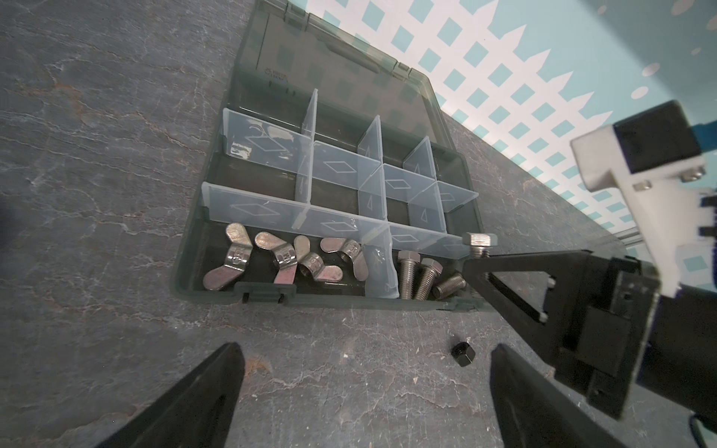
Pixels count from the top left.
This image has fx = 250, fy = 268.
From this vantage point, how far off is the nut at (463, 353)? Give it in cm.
26.1 cm
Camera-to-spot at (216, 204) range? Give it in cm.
18.4 cm
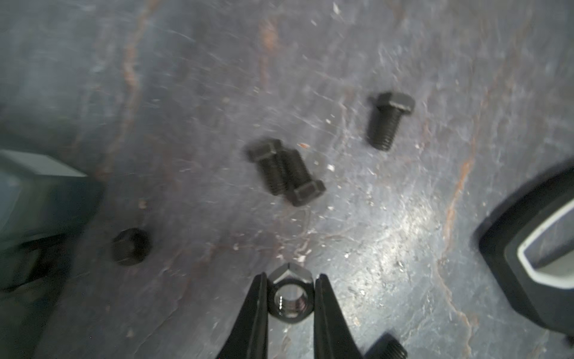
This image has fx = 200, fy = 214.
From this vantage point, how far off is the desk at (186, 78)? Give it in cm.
15.6 cm
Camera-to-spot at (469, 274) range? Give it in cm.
13.6 cm
